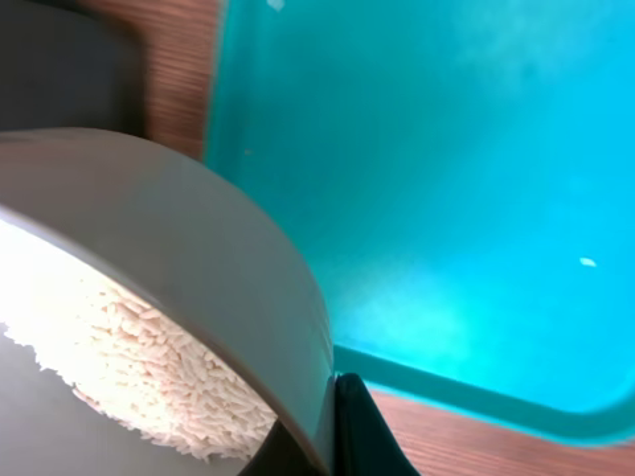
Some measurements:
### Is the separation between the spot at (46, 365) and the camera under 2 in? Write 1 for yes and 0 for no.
0

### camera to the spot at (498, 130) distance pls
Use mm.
216 mm

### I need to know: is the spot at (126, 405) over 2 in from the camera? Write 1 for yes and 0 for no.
1

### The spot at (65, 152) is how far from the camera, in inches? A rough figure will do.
3 in

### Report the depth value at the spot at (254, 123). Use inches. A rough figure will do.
9 in

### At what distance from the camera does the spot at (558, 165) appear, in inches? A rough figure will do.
9 in

